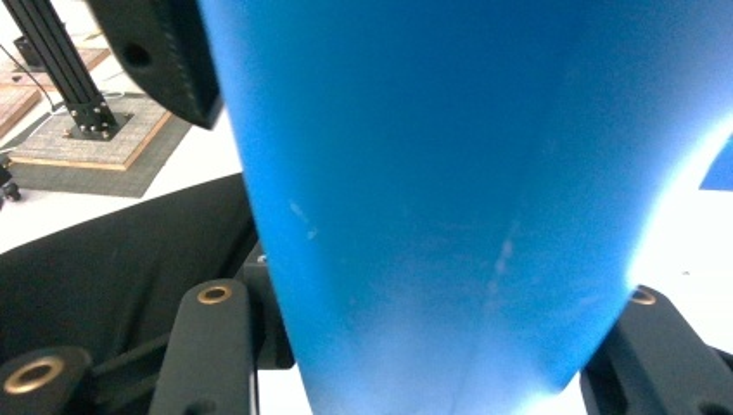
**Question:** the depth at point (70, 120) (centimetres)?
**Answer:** 143.6

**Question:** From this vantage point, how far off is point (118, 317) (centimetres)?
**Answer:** 29.7

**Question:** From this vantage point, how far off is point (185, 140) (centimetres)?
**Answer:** 137.6

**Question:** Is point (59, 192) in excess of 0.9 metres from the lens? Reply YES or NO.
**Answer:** YES

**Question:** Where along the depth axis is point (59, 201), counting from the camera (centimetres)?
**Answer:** 115.3

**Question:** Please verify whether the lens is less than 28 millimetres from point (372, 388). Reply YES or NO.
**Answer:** NO

